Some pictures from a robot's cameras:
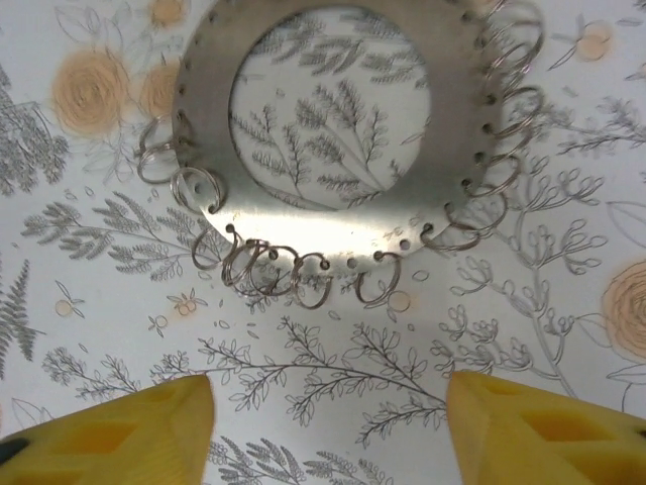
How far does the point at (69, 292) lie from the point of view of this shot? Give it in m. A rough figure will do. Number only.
0.19
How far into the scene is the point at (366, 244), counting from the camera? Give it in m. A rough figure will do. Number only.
0.16
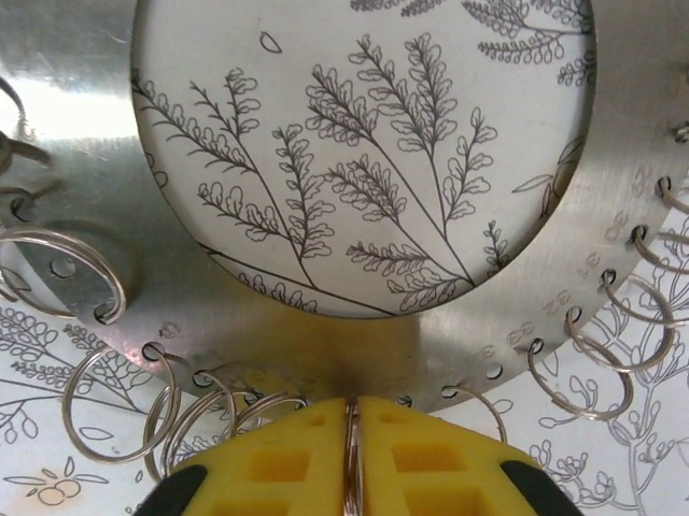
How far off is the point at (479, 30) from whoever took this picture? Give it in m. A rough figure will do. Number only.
0.08
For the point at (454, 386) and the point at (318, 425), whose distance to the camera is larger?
point at (454, 386)
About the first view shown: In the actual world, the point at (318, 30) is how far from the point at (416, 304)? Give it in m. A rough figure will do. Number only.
0.12
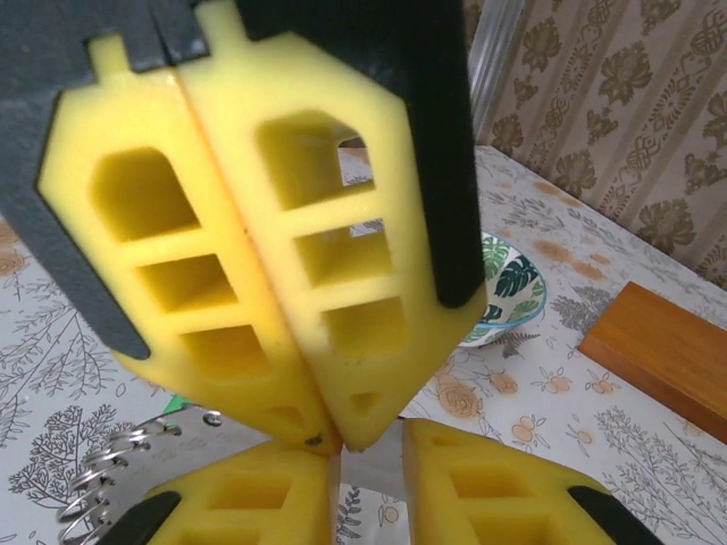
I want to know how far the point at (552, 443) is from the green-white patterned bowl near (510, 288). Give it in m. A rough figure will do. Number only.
0.11
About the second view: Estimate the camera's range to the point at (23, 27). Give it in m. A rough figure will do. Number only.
0.07
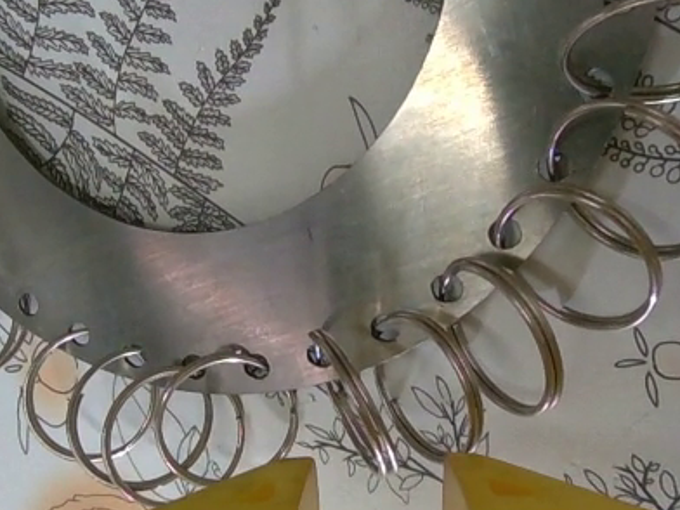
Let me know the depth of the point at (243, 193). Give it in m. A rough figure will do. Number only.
0.11
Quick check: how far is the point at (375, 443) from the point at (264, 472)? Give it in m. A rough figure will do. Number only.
0.03
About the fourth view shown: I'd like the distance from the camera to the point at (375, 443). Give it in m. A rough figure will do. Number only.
0.11
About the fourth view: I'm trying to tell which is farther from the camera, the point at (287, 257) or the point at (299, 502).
point at (287, 257)
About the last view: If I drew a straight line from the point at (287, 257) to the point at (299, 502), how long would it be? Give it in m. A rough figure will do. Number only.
0.04
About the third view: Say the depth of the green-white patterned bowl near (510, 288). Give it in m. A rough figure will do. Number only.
0.34
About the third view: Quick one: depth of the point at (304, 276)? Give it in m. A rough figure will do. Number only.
0.05
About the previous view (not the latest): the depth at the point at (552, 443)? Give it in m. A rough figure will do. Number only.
0.27
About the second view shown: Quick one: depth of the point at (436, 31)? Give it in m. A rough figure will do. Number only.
0.08
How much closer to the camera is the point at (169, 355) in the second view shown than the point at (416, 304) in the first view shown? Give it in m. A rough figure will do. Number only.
0.08
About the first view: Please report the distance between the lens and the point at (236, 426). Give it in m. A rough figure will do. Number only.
0.18
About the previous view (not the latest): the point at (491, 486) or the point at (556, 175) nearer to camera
point at (491, 486)
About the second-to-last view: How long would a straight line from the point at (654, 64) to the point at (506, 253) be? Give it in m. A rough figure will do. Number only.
0.37
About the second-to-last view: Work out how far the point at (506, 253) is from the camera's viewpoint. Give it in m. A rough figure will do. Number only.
0.35
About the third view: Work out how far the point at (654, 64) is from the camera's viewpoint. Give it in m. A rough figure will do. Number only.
0.51
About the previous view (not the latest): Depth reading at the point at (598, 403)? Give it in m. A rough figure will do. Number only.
0.30
